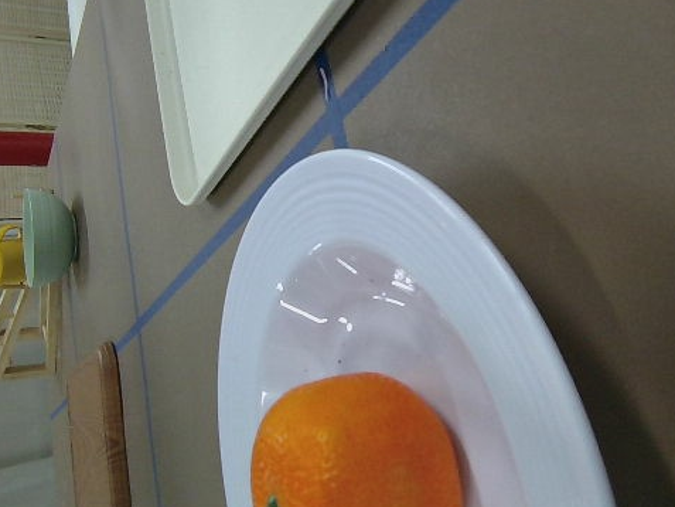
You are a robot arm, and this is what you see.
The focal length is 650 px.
- Is pixel (x=147, y=78) nearer to the camera than pixel (x=198, y=37), or the other way round?
= pixel (x=198, y=37)
- Does the camera see pixel (x=664, y=408) from a shorter distance than pixel (x=350, y=298)?
= yes
- Quick one: depth of pixel (x=672, y=296) in inches?
= 5.8
- Tell me the distance from the viewpoint to pixel (x=624, y=278). I need it in inches.
= 6.2
